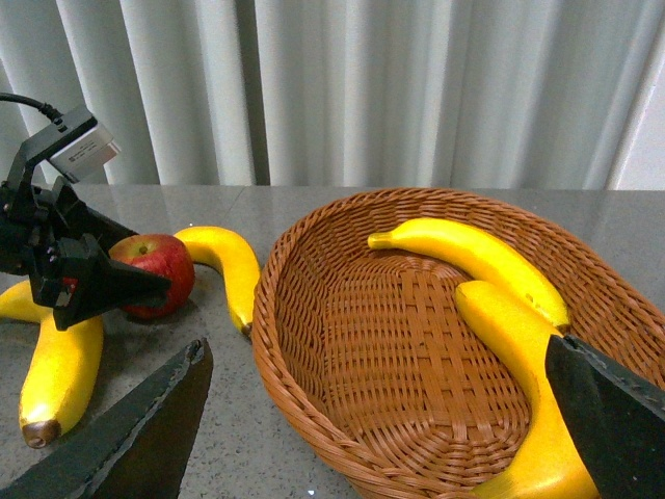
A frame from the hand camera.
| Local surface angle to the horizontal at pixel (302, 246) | 75 deg |
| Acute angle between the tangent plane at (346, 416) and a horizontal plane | 3 deg |
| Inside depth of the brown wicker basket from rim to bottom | 56 millimeters |
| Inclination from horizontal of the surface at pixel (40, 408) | 16 deg |
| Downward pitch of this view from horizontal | 29 deg |
